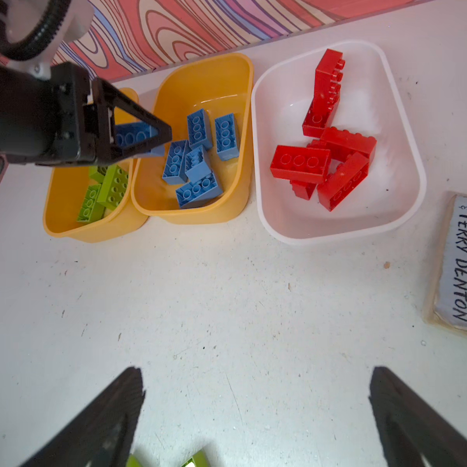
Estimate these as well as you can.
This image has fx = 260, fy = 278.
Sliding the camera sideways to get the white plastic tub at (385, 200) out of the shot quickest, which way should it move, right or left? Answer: Left.
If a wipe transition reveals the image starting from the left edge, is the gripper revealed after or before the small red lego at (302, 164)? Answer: Before.
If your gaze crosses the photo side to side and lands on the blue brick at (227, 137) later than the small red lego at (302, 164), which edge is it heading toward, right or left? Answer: Left.
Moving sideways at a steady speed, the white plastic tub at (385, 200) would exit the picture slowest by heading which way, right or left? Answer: Left.
